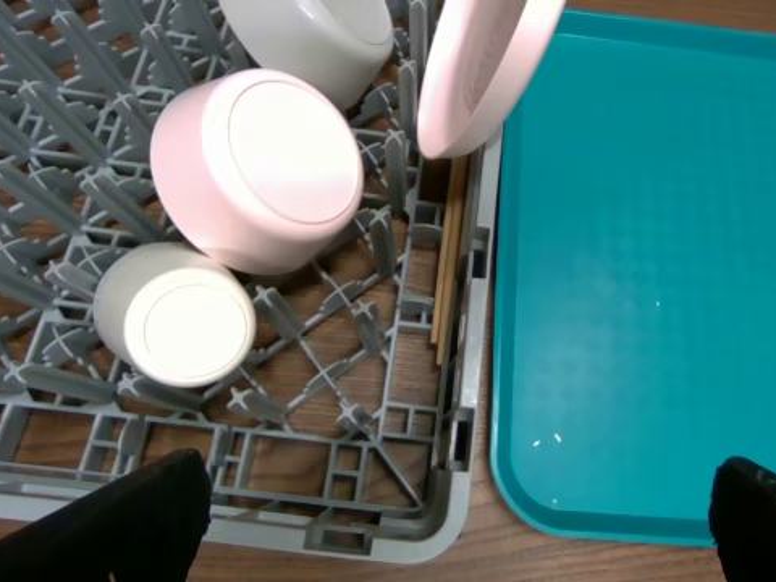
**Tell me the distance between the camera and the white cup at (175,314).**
Approx. 24 cm.

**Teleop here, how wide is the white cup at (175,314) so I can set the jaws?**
Approx. 6 cm.

